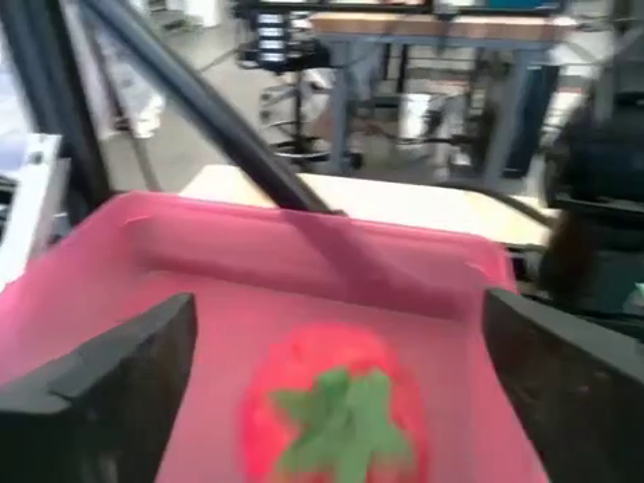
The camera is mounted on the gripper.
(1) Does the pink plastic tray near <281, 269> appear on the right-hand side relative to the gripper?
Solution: no
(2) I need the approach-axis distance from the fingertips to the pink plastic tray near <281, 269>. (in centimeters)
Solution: 18.5 cm from the fingertips.
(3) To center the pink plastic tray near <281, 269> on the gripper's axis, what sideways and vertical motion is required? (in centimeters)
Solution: Shift 1.7 cm to the left and 6.9 cm down.
